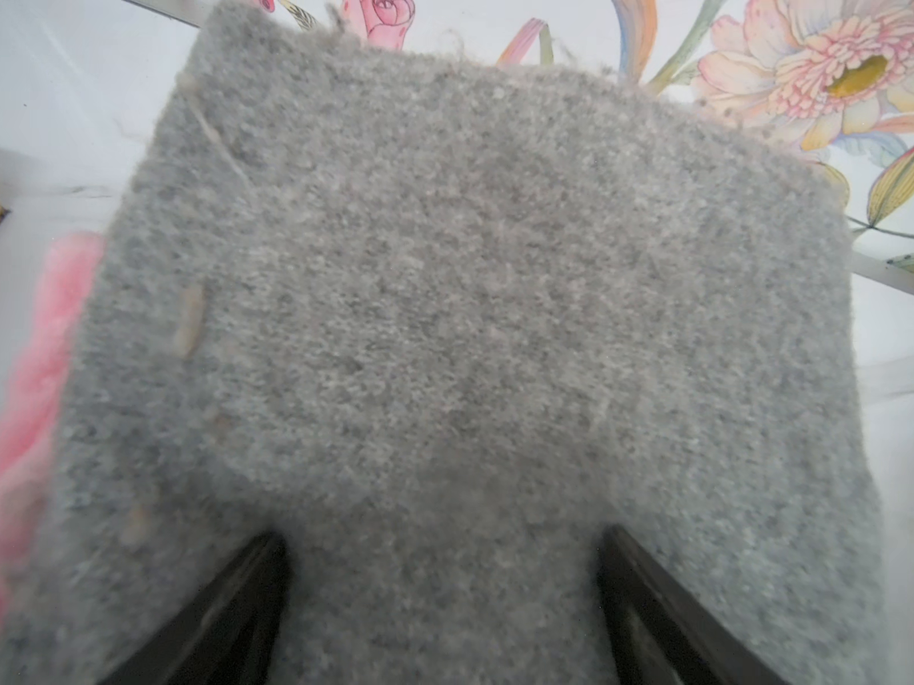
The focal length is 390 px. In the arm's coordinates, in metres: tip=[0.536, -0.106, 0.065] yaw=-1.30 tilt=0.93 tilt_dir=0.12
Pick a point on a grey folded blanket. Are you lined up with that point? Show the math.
Grey folded blanket: at (465, 297)
Where the gripper would land if lowered straight down: (445, 551)
Offset right in the image ~ 0.003 m
Offset up in the image ~ 0.059 m
Image right, in the arm's axes = (cos(yaw), sin(yaw)) = (cos(-1.30), sin(-1.30)) = (0.267, -0.964)
Image up, in the arm's axes = (-sin(yaw), cos(yaw)) = (0.964, 0.267)
Move = offset right * image right + offset up * image up = 0.003 * (0.267, -0.964) + 0.059 * (0.964, 0.267) = (0.058, 0.013) m
Target = tip + move = (0.536, -0.106) + (0.058, 0.013) = (0.594, -0.093) m
Length of the move = sqrt(0.058**2 + 0.013**2) = 0.059 m
Lined up (within 0.02 m)? 0.059 >= 0.02, so no
